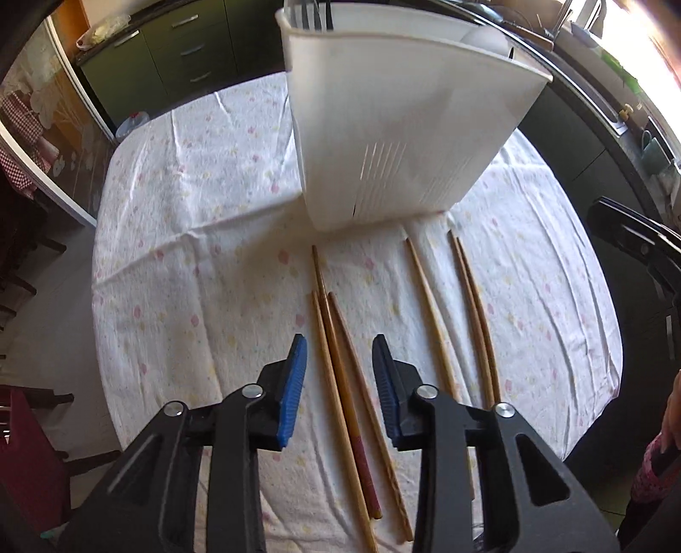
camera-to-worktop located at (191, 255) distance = 20 centimeters.
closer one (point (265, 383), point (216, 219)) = Point (265, 383).
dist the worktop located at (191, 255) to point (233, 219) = 5 centimeters.
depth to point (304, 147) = 12 centimeters.
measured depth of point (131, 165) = 23 centimeters.
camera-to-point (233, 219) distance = 21 centimeters.
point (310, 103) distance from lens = 9 centimeters.
